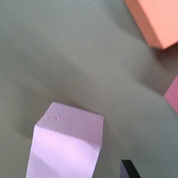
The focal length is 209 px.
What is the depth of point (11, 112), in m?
0.25
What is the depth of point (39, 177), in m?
0.19
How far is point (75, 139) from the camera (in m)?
0.18
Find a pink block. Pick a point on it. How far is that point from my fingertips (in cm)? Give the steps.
Where the fingertips would meet: pixel (59, 169), depth ≈ 16.4 cm
Pink block: pixel (66, 156), depth ≈ 18.0 cm
Forward = object depth - fingertip depth = 18.0 - 16.4 = 1.6 cm
Right of the fingertips ≈ 0.5 cm
Down from the fingertips ≈ -0.6 cm
Straight-line distance = sqrt(forward^2 + right^2 + down^2) = sqrt(1.6^2 + 0.5^2 + (-0.6)^2) = 1.8 cm
